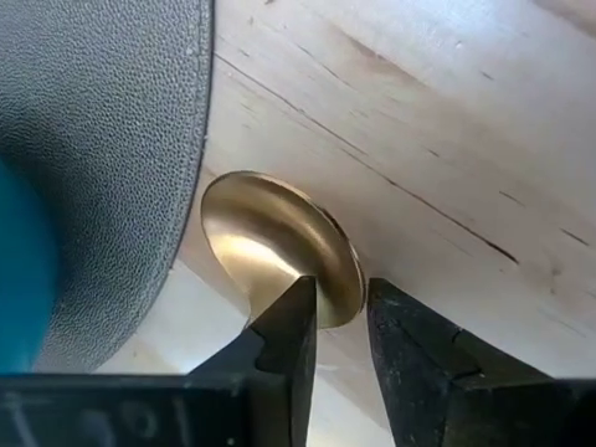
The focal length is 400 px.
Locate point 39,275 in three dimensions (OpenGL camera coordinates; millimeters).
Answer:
(-89, -18, -140)

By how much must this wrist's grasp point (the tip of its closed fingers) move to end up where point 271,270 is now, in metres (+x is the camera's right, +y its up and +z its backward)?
(-0.021, 0.005, -0.012)

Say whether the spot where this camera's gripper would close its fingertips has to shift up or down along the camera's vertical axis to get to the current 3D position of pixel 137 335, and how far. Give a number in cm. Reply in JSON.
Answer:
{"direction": "down", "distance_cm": 2.6}

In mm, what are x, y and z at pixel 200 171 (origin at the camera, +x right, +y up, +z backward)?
(-31, 16, -128)

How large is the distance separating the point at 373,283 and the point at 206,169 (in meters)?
0.062

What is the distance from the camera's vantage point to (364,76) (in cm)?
10.0

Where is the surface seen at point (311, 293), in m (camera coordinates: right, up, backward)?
(0.003, -0.017, -0.096)

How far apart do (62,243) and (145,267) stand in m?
0.043

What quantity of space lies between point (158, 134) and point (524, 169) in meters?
0.105

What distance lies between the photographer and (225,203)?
122mm

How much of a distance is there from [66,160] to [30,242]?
33mm

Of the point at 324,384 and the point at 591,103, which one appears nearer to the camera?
the point at 591,103

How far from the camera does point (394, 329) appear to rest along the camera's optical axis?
3.29 inches

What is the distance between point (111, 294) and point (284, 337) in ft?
0.373

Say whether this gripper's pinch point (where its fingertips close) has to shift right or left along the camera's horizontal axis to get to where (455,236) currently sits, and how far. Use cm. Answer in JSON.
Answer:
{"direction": "right", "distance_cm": 2.7}

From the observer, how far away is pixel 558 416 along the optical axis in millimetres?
38

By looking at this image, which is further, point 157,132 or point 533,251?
point 157,132

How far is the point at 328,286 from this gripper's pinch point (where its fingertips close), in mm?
8

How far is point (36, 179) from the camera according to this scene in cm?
16.1

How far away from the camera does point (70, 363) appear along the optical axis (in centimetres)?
18.5

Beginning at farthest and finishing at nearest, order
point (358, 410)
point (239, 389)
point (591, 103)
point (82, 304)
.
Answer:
point (82, 304) → point (358, 410) → point (591, 103) → point (239, 389)

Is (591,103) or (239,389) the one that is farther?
(591,103)

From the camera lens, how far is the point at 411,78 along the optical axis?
0.096 m

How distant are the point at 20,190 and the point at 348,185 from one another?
4.61 inches

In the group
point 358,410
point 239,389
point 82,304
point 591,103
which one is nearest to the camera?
point 239,389

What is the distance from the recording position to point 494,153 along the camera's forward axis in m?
0.093

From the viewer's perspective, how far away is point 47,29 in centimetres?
13.7
